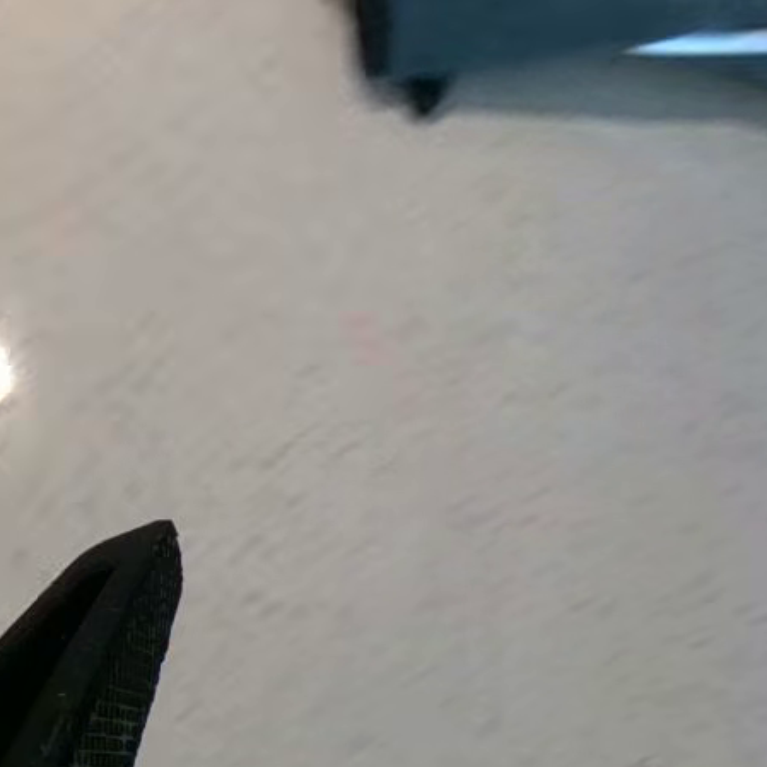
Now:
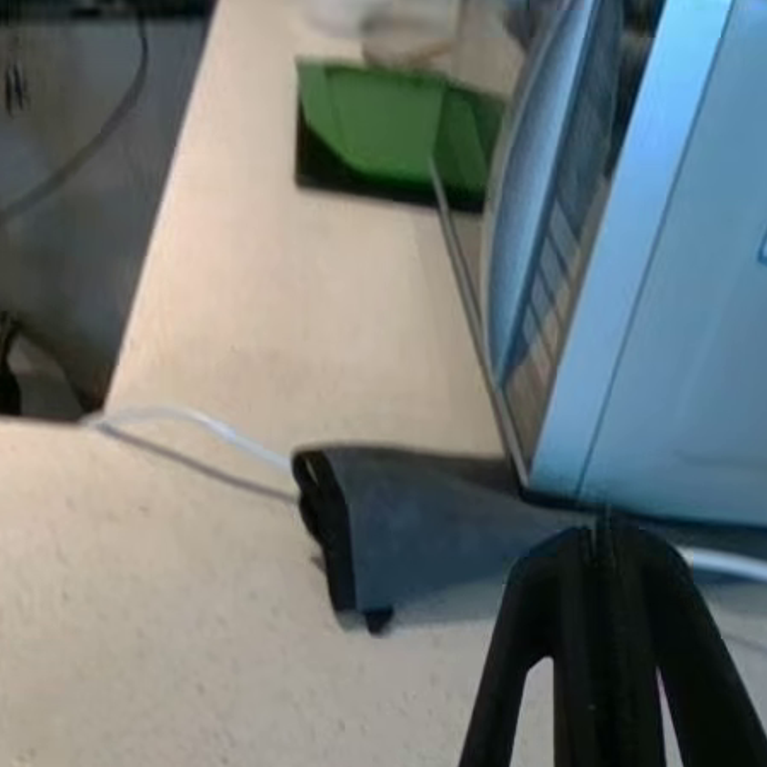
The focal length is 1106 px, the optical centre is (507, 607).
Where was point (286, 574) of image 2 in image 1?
[288, 11]
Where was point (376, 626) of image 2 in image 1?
[423, 105]
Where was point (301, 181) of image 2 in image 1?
out of view
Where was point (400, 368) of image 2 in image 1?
out of view
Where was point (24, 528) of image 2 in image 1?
out of view
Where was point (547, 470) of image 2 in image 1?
out of view
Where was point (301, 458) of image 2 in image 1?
out of view
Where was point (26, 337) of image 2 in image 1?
out of view
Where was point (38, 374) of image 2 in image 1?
out of view
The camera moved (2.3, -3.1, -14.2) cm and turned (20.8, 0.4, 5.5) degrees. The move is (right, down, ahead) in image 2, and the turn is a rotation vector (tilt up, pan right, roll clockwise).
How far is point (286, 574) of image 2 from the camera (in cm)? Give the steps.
In image 1: (288, 11)
Lens distortion: too large to triangulate
Depth by eye: about 53.8 cm
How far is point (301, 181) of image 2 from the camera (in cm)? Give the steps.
In image 1: out of view, so can't triangulate
Depth by eye: about 89.4 cm
